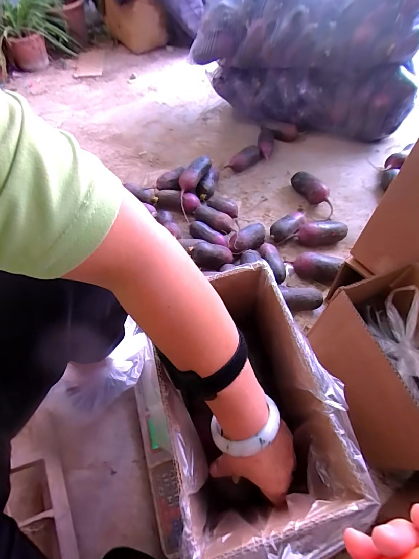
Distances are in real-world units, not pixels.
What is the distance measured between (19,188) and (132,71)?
65.95 inches

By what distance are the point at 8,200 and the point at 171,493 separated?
1.750 ft

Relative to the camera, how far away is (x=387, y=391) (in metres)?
0.39

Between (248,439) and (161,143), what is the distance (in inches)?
42.65

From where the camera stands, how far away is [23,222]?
138mm

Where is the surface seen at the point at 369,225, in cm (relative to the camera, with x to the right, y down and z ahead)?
(31.0, -10.4, 56.5)

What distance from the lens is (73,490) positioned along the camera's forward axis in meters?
0.53

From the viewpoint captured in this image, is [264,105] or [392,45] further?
[264,105]

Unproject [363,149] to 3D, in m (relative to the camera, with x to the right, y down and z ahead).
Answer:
(0.542, -0.457, 1.027)

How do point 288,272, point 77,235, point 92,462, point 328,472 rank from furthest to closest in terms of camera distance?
point 288,272 > point 92,462 > point 328,472 > point 77,235

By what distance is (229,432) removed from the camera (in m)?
0.28

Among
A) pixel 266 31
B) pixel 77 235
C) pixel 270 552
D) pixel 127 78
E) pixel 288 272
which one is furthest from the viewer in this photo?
pixel 127 78

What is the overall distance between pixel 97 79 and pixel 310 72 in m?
1.11

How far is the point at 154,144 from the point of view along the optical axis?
112.0 cm

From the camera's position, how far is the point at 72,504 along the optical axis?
51.8 cm

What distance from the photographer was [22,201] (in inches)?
5.30

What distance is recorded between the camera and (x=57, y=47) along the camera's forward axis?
148.7cm

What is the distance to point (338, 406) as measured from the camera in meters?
0.27

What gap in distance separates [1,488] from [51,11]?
82.15 inches

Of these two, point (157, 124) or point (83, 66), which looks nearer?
point (157, 124)

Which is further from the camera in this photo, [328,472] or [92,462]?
[92,462]

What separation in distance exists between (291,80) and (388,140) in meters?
0.41

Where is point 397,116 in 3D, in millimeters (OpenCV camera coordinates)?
(613, -533, 954)
